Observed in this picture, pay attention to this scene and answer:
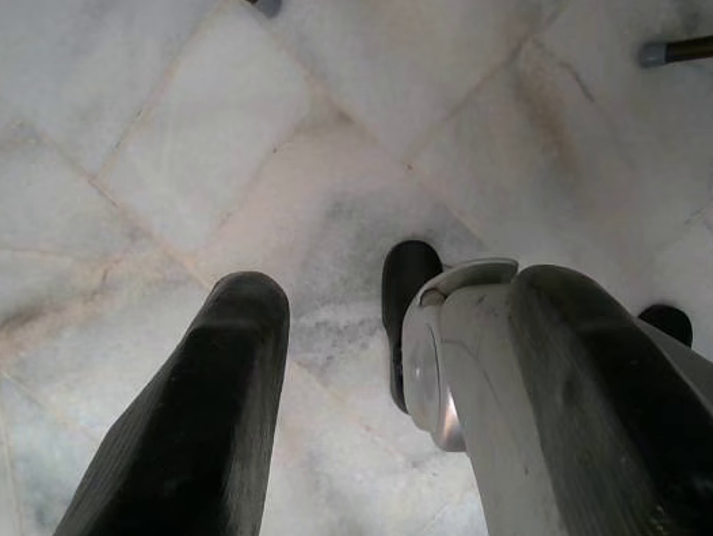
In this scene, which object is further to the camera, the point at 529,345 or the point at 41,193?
the point at 41,193

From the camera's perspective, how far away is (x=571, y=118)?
61.8 cm

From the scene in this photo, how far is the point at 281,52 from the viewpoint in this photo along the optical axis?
2.051 ft

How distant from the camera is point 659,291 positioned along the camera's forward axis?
0.63 meters

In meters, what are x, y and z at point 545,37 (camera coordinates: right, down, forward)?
(0.210, -0.256, 0.612)

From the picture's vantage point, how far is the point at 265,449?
0.09m

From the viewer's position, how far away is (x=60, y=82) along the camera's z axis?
2.064 ft

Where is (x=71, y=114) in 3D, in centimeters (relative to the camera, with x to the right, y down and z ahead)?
(-32.4, -17.4, 63.1)

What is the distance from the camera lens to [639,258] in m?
0.63

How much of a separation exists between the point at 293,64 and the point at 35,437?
0.53 m

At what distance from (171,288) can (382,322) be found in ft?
0.81

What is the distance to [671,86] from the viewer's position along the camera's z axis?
0.61 metres

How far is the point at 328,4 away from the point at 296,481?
21.67 inches

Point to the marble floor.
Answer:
[129, 151]

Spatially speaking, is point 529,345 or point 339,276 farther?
point 339,276

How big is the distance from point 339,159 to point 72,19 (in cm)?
34.2

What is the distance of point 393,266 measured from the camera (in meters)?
0.61
